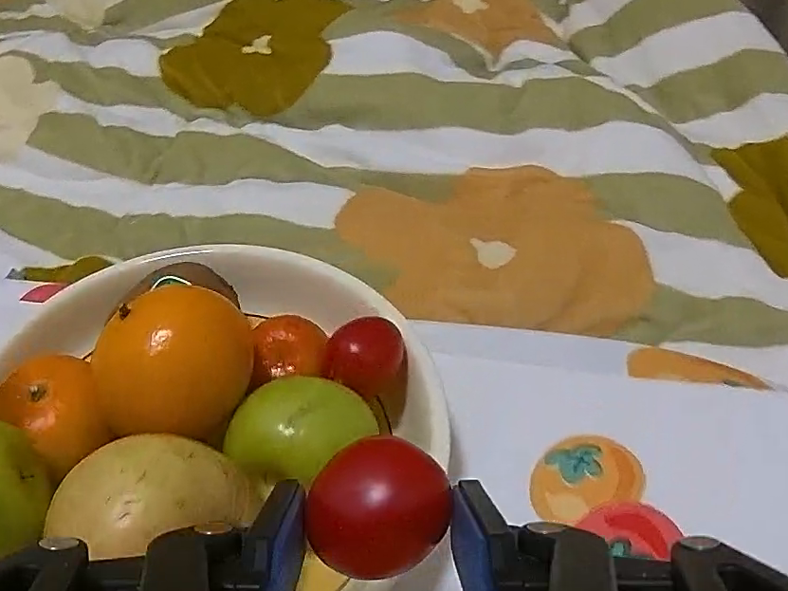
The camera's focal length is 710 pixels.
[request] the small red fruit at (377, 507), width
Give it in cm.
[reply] 2.9 centimetres
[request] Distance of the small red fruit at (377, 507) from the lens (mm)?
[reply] 129 millimetres
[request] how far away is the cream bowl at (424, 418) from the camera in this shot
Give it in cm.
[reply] 25.1 centimetres
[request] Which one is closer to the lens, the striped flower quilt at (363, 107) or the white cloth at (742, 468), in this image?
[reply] the white cloth
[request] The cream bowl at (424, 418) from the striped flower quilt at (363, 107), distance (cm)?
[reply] 54.8 centimetres
